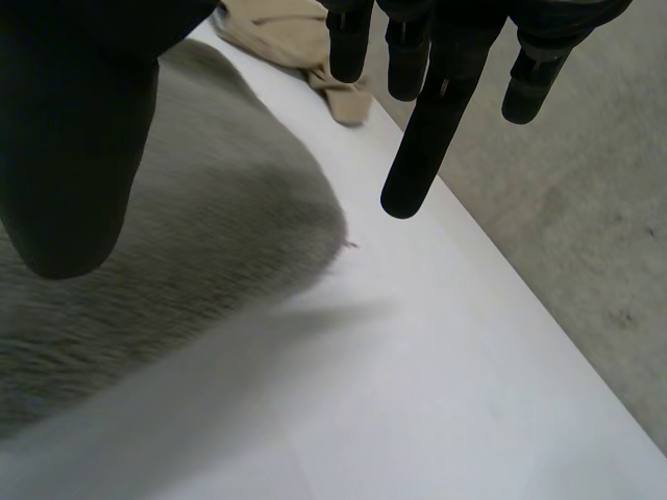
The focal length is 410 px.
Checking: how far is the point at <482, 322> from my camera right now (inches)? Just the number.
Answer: 16.2
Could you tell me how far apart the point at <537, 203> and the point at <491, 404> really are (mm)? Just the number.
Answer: 402
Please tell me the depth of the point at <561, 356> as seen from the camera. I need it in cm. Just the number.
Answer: 50.6
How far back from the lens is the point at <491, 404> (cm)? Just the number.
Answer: 31.8
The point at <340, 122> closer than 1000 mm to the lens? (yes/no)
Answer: Yes.
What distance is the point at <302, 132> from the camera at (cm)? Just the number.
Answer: 43.3
